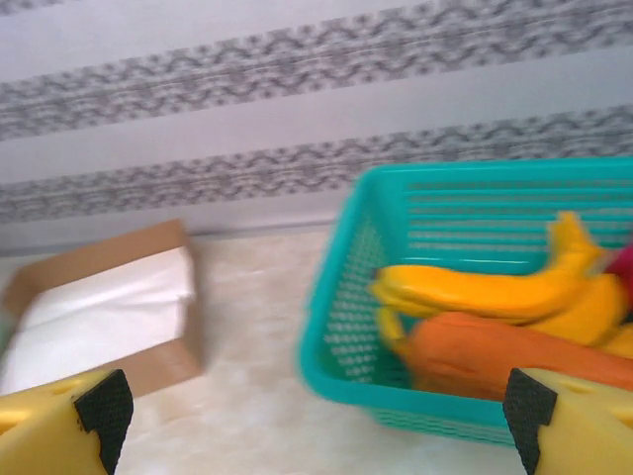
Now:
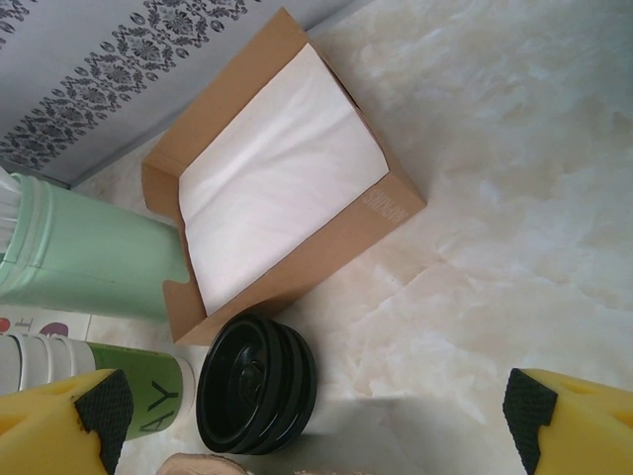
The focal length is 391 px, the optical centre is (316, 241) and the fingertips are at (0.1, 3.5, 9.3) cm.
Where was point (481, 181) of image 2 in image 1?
[240, 369]
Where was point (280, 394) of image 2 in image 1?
out of view
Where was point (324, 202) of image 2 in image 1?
[134, 346]
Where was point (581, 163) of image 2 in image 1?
[294, 375]
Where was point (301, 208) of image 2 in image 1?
[118, 345]
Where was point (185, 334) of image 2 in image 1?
out of view
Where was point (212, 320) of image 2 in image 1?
out of view
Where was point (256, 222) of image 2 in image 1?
[82, 345]
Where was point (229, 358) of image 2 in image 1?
out of view
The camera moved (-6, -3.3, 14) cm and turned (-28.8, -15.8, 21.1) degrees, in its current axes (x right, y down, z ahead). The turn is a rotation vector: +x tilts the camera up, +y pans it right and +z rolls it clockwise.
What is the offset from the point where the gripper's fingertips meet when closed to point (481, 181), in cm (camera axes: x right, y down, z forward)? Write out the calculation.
Match in image 1: (240, 369)
Lens distortion: small
Corrected for the turn = (240, 369) rotated by (28.8, 15.8, -21.1) degrees = (363, 168)
Disparity in x = 363 - 481 = -118 px
Pixels from centre = 363 - 316 = 47 px
Depth = (focal length × move right - pixels from centre × move ahead) / disparity = (391 × (-6) - 47 × 14) / (-118) = (-2346 - 658) / (-118) = -3004 / (-118) = 25.5 cm
Right of the camera = (x - centre x) × depth / focal length = (481 - 316) × 25.5 / 391 = 10.8 cm
Down from the camera = (y - centre y) × depth / focal length = (181 - 241) × 25.5 / 391 = -3.9 cm
From the fingertips = (right, down, depth) - fingertips = (10.8, -3.9, 25.5) - (0.1, 3.5, 9.3) = (10.7, -7.4, 16.2) cm
Between the fingers? no
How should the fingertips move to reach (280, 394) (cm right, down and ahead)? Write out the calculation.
Match in image 1: out of view, so can't triangulate
Depth ≈ 24.1 cm
Right of the camera = (x - centre x) × depth / focal length = (280 - 316) × 24.1 / 391 = -2.2 cm
Down from the camera = (y - centre y) × depth / focal length = (394 - 241) × 24.1 / 391 = 9.4 cm
From the fingertips = (right, down, depth) - fingertips = (-2.2, 9.4, 24.1) - (0.1, 3.5, 9.3) = (-2.3, 5.9, 14.8) cm
Between the fingers? no
